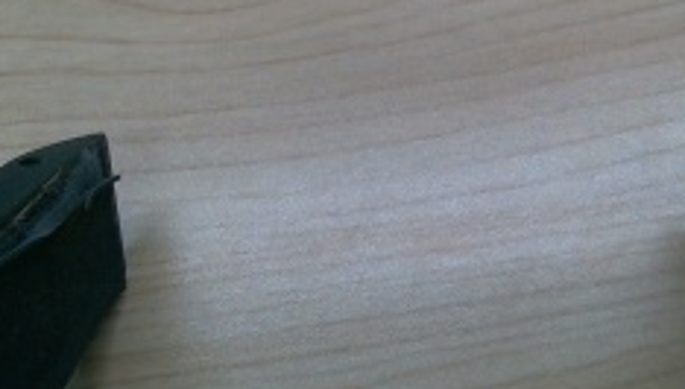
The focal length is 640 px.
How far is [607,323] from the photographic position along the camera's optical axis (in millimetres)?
92

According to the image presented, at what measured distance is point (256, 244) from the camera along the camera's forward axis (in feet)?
0.323

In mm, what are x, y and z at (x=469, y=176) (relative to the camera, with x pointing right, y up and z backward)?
(20, 3, -101)

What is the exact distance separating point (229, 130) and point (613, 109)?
6.4 centimetres

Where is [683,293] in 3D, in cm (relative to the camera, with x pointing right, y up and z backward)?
(5.1, -1.5, -9.3)

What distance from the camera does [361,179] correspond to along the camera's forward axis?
10.1cm

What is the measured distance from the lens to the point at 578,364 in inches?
3.57

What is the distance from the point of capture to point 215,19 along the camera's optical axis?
11.4 centimetres

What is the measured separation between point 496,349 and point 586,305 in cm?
1.5

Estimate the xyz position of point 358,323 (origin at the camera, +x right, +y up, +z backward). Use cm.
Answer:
(0.2, -1.9, -9.4)

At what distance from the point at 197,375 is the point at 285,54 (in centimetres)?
5.4

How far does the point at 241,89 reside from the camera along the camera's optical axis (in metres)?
0.108

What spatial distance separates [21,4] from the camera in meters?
0.117

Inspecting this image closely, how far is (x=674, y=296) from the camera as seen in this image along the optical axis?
0.093 metres

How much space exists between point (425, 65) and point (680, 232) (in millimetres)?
49

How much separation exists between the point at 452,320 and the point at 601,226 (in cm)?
2.8

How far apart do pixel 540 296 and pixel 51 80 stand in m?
0.088

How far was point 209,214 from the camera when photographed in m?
0.100
